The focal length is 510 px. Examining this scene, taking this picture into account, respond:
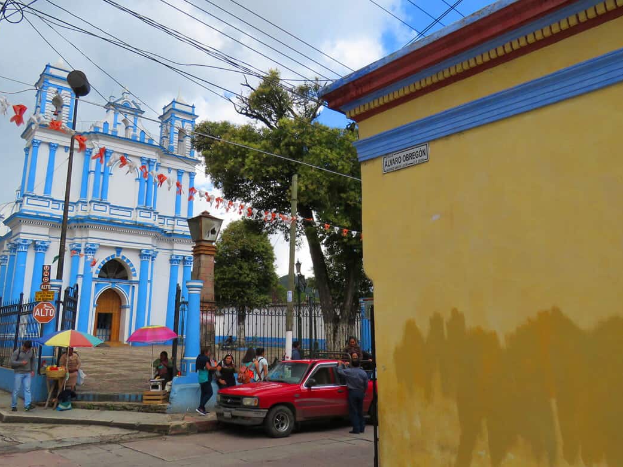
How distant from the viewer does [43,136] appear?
99.2ft

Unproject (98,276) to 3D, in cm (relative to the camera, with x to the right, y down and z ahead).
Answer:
(-1248, 252, 2988)

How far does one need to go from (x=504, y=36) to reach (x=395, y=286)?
2.19 m

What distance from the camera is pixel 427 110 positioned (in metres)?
4.48

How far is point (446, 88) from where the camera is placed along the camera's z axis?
4.37 metres

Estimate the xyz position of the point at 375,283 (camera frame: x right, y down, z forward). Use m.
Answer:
(0.59, 0.46, 4.69)

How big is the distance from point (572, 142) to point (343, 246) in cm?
1677

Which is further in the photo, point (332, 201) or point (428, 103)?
point (332, 201)

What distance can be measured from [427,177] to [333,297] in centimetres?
1870

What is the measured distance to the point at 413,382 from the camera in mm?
4236

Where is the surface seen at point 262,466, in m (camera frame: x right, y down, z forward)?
(-0.67, 3.18, 6.97)

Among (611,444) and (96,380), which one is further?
(96,380)

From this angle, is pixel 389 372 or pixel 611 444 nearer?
pixel 611 444

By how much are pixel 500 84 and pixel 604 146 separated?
987 millimetres

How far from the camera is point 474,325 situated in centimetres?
388

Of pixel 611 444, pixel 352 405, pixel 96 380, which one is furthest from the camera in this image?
pixel 96 380

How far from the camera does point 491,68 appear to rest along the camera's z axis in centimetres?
409

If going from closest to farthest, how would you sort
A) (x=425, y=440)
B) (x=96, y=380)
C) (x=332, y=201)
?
(x=425, y=440), (x=96, y=380), (x=332, y=201)

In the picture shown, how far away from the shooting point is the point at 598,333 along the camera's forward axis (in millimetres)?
3257

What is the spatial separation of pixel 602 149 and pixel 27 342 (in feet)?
38.5

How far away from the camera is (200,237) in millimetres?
12401

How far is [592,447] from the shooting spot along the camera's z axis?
10.5 feet

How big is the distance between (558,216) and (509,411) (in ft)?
4.62
